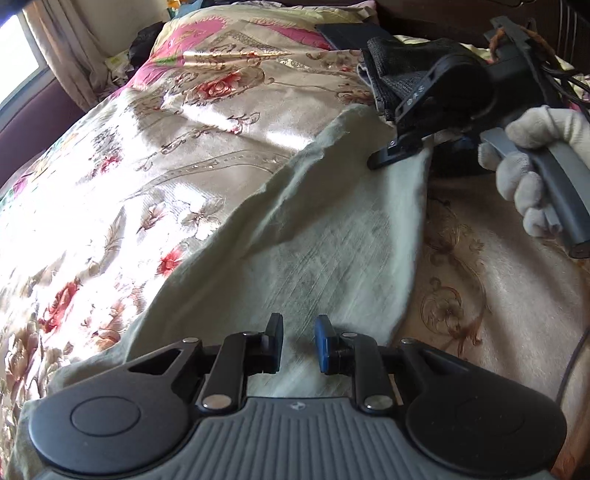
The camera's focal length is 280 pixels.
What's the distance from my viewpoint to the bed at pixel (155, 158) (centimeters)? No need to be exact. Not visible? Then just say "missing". It's 35 cm away.
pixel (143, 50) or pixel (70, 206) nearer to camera Should be pixel (70, 206).
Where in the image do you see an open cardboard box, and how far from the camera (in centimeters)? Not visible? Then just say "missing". missing
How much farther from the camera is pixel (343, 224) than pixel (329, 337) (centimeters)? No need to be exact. Around 8 cm, I think.
